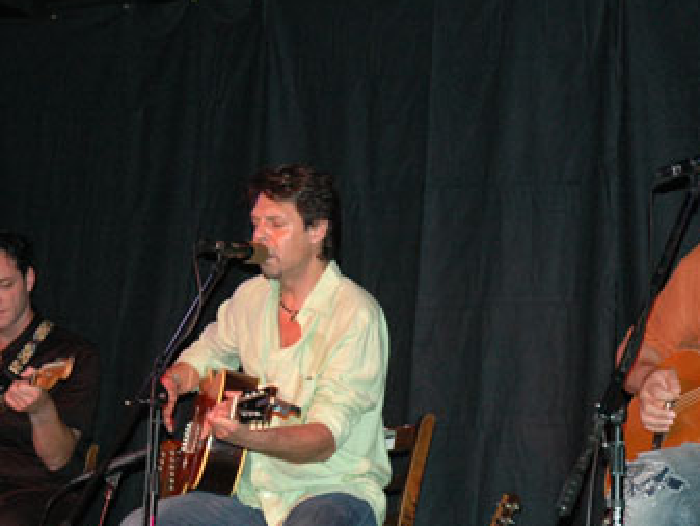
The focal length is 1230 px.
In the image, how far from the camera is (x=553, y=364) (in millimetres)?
4742

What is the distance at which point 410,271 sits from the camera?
5179 mm

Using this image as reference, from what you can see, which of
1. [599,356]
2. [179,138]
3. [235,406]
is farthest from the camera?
[179,138]

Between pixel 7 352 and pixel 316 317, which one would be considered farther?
pixel 7 352

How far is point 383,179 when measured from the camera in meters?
5.32

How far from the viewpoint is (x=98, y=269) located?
5995mm

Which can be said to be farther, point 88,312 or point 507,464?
point 88,312

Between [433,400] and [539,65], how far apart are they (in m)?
1.43

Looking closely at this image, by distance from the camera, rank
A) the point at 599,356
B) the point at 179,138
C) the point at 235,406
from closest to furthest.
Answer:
1. the point at 235,406
2. the point at 599,356
3. the point at 179,138

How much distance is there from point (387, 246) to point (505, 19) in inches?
42.1

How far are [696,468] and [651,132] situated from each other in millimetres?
1831

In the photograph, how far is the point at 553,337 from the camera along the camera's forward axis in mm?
4766

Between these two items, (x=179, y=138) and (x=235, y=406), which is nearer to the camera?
(x=235, y=406)

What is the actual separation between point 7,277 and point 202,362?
1.21m

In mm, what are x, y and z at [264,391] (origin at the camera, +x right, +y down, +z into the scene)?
(-259, 393, 3753)

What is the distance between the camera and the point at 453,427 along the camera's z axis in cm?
489

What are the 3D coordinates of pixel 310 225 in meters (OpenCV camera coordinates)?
(-0.14, -0.13, 4.30)

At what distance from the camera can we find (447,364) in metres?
4.96

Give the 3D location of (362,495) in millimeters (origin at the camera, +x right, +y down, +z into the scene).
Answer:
(40, 744, 3910)

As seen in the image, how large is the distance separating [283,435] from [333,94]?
2.27m

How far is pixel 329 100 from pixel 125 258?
1.26 m

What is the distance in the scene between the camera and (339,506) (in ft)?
12.3

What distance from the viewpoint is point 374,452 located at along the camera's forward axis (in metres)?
4.06
